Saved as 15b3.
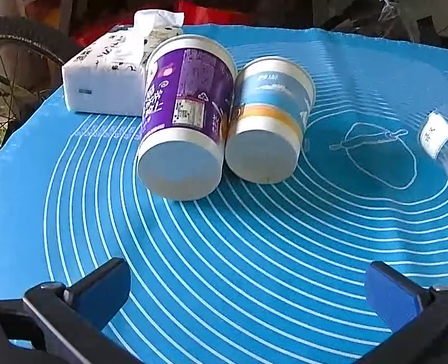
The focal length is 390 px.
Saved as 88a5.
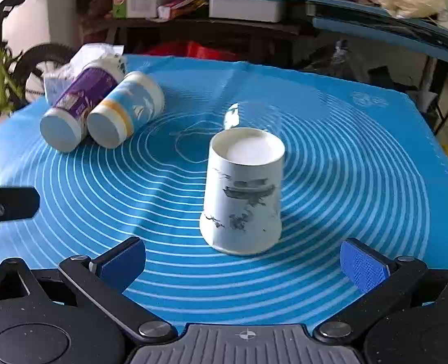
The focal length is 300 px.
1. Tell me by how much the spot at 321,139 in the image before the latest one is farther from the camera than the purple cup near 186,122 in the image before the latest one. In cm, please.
8.6cm
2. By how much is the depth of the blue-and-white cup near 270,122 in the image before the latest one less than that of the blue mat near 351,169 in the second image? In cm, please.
6.9cm
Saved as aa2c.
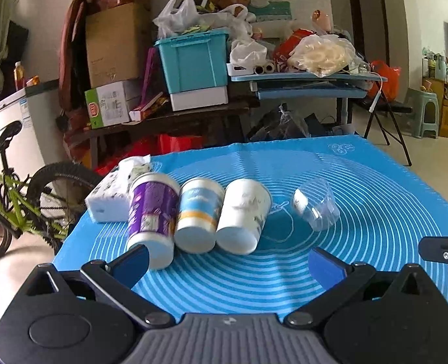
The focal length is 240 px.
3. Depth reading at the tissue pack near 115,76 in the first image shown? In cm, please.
33.0cm
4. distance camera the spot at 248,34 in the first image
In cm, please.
54.3cm
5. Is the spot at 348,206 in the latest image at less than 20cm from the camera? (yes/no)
no
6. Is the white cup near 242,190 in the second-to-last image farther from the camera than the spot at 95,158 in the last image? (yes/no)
no
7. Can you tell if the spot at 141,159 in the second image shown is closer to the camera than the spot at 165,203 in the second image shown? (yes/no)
no
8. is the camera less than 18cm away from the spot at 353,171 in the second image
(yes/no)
no
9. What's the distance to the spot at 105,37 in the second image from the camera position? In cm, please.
123.9cm
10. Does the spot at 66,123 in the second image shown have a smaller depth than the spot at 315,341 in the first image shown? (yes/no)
no
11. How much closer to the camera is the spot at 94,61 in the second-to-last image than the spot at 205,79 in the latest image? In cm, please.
66.1cm
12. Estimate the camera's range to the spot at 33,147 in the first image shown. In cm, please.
31.9cm
